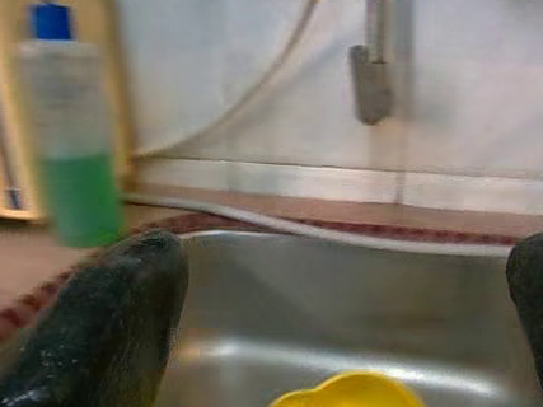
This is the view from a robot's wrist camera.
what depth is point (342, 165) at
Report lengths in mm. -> About 542mm.
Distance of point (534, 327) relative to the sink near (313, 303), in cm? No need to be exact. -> About 42cm.
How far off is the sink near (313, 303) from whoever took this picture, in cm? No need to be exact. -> About 50cm.
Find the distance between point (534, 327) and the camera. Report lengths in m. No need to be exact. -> About 0.09m.
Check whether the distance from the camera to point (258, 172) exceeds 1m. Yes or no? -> No.
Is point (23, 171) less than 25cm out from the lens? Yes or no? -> No.
